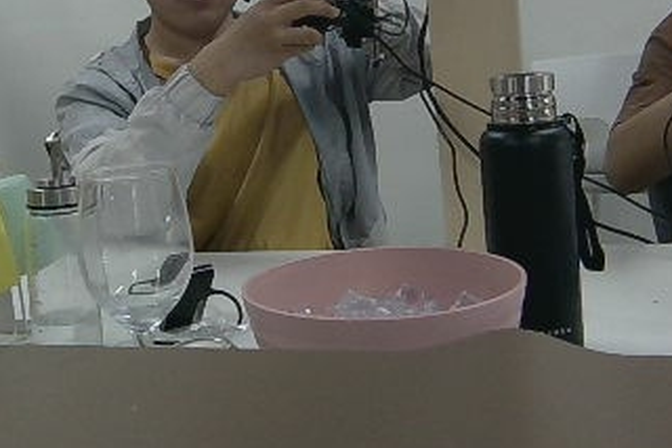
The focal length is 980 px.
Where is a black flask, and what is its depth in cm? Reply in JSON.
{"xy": [528, 148], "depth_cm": 74.1}
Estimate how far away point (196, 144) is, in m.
1.168
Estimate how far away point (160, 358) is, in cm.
53.5
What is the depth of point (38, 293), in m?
0.826
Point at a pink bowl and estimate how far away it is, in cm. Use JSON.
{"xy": [303, 322], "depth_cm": 60.7}
